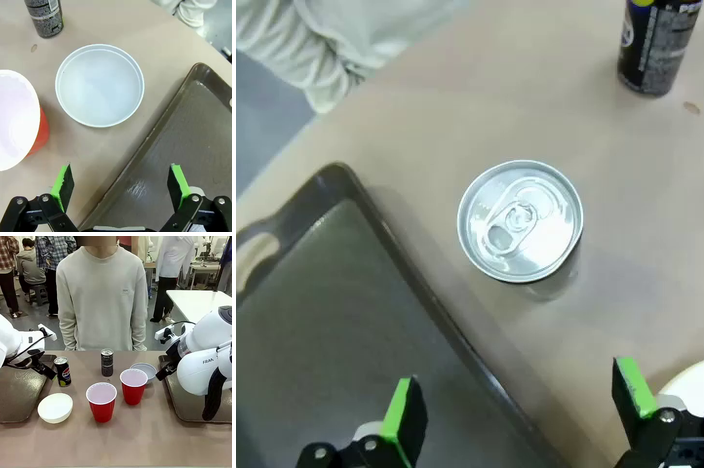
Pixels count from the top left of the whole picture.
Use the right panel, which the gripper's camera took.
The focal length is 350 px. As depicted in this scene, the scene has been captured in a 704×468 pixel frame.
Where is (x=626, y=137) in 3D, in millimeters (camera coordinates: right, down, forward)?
(124, -78, 257)

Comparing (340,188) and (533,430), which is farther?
(340,188)

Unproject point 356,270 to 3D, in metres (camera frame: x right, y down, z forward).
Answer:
(-0.085, 0.027, 0.254)

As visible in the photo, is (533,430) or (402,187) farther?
(402,187)

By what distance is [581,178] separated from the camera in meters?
0.25

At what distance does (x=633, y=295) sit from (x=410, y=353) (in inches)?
6.41

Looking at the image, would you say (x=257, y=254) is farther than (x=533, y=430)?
Yes

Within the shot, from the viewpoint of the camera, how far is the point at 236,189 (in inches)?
47.37

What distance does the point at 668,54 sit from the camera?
202 millimetres

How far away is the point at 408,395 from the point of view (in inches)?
4.42

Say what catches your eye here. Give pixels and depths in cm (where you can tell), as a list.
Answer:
- dark brown rectangular plastic tray [306, 322]: 24.9 cm
- silver-topped dark drink can [519, 221]
- table [656, 195]: 24.3 cm

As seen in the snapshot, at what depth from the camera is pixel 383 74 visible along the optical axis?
297 millimetres

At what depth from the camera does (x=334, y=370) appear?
0.24 m

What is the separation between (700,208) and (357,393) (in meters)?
0.30

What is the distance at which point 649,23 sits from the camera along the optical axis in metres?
0.18

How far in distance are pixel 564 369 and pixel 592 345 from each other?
0.98 inches

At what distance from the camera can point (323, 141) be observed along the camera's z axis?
288mm

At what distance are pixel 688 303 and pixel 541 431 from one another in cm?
14.1
